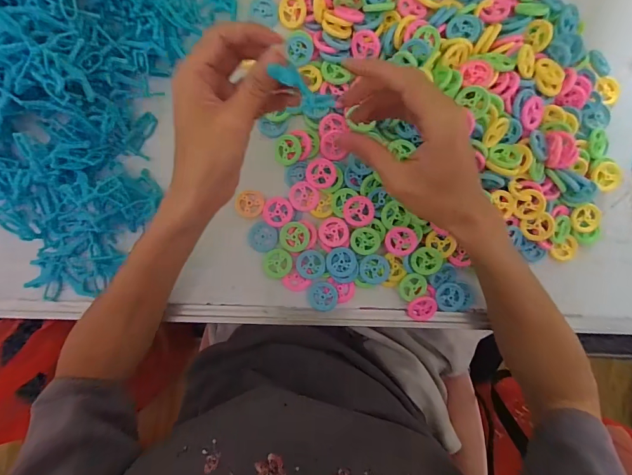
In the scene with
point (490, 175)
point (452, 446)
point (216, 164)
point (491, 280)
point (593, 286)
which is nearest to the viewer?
point (216, 164)

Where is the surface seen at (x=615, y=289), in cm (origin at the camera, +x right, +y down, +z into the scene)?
(31.8, 5.5, 38.3)

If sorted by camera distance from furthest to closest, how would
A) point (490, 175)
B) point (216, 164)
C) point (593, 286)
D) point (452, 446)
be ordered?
point (452, 446), point (593, 286), point (490, 175), point (216, 164)

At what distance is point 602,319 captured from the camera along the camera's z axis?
0.379 meters

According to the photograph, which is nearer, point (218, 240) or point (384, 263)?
point (384, 263)

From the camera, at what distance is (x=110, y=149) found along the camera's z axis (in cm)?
34.7

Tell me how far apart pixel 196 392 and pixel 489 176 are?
0.447m

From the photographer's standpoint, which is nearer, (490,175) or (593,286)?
(490,175)

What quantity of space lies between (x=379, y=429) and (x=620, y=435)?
512 millimetres

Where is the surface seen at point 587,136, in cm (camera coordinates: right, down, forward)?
(27.6, -10.3, 36.6)

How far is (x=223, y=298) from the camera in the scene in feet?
1.461

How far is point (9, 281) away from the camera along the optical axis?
35.7cm

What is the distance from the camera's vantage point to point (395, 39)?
0.338 m

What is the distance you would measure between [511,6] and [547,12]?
3.5 cm

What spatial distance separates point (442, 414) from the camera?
48.2cm

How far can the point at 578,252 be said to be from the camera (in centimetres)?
38.5

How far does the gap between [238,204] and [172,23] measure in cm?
17.7

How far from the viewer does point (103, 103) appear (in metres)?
0.334

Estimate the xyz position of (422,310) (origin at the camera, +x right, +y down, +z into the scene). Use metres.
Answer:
(0.110, 0.075, 0.370)

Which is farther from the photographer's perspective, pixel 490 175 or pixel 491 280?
pixel 490 175

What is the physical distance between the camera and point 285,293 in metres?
0.492

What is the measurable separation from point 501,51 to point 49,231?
473mm

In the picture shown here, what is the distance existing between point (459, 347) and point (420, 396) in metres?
0.094
